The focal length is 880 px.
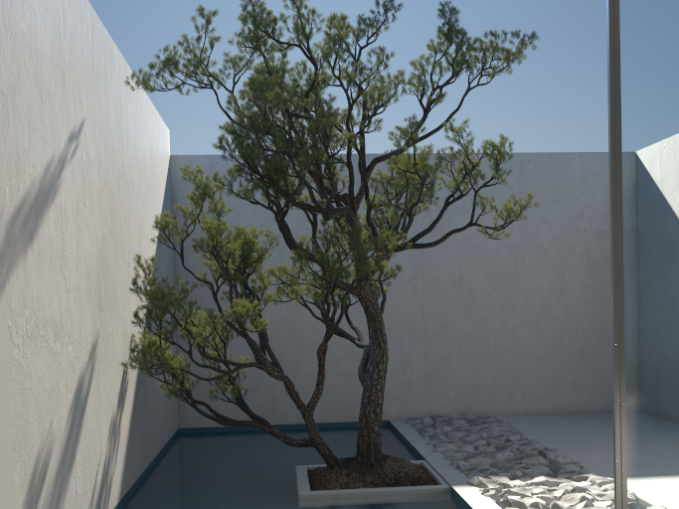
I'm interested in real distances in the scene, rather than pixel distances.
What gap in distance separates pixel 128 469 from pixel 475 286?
445cm

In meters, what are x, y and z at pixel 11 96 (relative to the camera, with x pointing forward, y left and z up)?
(3.63, 1.31, 0.63)

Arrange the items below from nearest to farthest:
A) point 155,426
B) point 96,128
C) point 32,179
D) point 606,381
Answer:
point 32,179 < point 96,128 < point 155,426 < point 606,381

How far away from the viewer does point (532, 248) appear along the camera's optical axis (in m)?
9.20

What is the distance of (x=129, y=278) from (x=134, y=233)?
1.47 ft

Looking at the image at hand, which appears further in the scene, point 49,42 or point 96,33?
point 96,33

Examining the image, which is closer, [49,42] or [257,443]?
[49,42]

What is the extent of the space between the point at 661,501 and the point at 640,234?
1.01m

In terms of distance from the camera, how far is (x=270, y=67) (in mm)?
5558

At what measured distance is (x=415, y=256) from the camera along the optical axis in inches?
359

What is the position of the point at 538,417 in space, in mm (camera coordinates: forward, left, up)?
(8919, -2055, -1676)

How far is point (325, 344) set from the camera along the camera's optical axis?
5735mm

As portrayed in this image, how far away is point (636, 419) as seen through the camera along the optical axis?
3.21 m

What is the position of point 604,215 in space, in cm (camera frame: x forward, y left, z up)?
(928, -281, 41)

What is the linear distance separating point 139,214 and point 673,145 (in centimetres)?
452

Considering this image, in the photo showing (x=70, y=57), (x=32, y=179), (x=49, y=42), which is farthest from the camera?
(x=70, y=57)

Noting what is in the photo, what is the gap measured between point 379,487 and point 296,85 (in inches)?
106

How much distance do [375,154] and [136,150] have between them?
301 centimetres

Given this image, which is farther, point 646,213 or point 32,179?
point 32,179

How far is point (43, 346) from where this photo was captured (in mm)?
3919

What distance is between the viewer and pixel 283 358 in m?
8.96

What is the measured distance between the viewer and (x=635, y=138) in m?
3.27

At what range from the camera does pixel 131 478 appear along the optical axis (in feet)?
19.7
